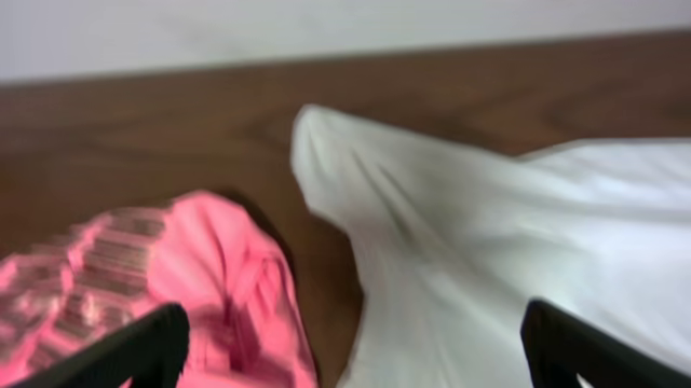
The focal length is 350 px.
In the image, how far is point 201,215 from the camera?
27.0 cm

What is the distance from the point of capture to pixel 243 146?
1.144ft

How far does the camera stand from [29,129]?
0.397 metres

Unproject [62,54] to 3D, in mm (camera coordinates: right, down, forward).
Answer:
(-335, -165, 406)

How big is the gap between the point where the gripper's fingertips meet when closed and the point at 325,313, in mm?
178

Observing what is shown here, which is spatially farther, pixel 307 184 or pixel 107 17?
pixel 107 17

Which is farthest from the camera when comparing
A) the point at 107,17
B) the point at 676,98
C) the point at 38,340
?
the point at 107,17

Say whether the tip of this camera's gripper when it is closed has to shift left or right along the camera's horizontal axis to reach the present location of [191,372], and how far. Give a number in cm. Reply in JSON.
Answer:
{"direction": "left", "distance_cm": 9.2}

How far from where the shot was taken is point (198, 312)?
245mm

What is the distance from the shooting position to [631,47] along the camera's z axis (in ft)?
1.154

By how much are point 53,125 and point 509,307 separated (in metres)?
0.502

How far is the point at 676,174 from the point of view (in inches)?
11.10

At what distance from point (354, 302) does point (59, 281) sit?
0.224m

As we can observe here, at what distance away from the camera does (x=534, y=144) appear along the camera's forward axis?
31.2 cm

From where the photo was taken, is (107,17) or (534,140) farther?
(107,17)

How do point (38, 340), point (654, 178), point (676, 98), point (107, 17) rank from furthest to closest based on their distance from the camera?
point (107, 17)
point (676, 98)
point (654, 178)
point (38, 340)

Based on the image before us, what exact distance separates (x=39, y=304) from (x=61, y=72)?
320mm

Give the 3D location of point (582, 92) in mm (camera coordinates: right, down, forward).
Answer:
(224, -98, 333)

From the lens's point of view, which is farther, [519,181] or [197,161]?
[197,161]

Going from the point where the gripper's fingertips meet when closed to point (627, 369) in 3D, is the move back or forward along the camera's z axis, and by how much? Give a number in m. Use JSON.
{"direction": "back", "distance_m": 0.035}

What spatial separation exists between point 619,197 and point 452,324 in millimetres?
171

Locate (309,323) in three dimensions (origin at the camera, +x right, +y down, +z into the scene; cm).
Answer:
(-2.9, 9.6, 26.1)

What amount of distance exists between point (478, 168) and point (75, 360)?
0.979 feet

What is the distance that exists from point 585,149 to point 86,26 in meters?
0.511

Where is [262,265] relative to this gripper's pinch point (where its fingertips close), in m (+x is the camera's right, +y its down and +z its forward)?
(-0.064, 0.020, 0.172)

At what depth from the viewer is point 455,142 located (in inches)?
12.69

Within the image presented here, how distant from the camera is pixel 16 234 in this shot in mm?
330
